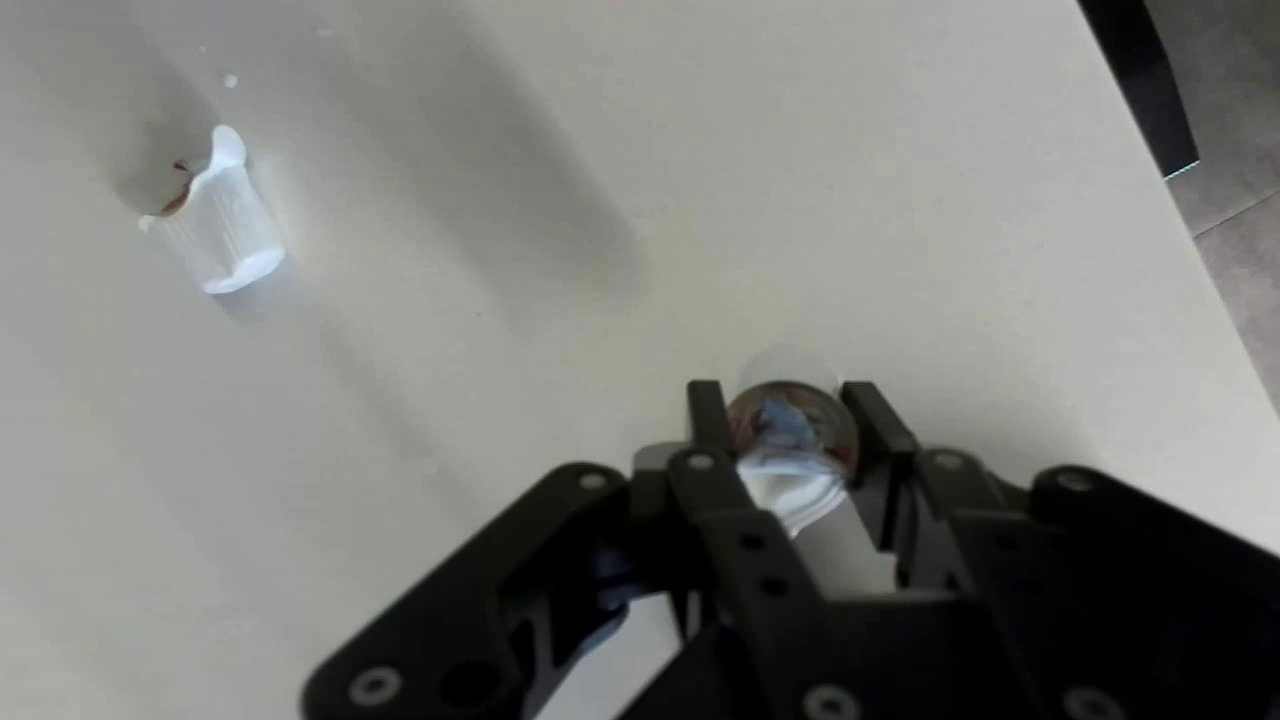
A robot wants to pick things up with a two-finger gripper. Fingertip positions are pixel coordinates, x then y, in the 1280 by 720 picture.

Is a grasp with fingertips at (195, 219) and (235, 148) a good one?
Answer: No

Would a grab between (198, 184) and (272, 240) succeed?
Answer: No

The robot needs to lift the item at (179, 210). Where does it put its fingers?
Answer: [[198, 92], [277, 311]]

